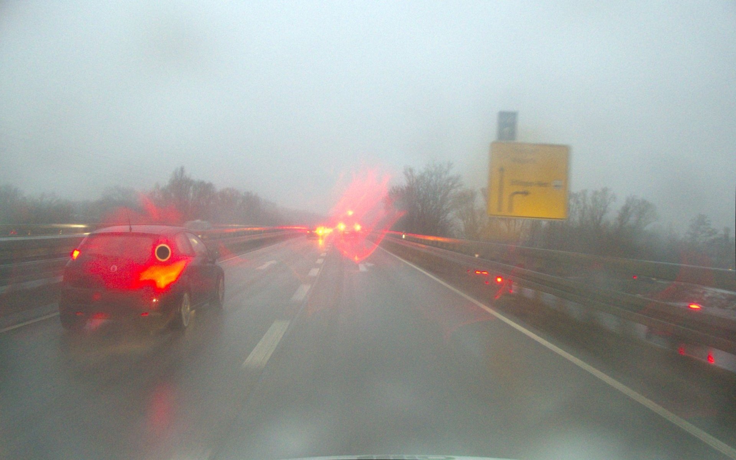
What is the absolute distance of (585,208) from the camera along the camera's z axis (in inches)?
747

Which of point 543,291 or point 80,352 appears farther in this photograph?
point 543,291

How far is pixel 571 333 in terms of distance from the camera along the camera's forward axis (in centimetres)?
896

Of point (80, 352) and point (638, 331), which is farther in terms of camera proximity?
point (638, 331)

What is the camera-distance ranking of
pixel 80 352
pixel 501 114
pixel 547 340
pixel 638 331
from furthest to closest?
pixel 501 114, pixel 638 331, pixel 547 340, pixel 80 352

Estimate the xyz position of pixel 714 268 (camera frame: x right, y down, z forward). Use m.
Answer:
(3.56, 0.42, 6.48)

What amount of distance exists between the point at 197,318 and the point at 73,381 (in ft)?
8.25

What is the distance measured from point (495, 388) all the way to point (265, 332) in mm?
3578

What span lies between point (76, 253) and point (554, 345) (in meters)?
5.98

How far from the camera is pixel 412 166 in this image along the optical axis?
1934 cm

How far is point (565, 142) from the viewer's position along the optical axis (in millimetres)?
19059

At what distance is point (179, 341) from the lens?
24.9ft

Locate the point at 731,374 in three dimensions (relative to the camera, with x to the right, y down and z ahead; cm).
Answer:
(387, 153, 670)

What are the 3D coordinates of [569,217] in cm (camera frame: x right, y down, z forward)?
(600, -26, 1905)

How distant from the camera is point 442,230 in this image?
19432 millimetres

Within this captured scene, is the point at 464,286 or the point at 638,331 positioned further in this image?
the point at 464,286

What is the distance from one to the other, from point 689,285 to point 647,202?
12.0 meters

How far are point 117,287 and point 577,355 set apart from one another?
5.45 m

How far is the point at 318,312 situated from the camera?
10780 millimetres

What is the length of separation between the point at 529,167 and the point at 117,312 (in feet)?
47.9

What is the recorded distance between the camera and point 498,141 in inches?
754

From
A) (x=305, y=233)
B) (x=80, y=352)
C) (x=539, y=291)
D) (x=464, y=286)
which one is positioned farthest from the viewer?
(x=305, y=233)

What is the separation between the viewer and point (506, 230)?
19.2 meters
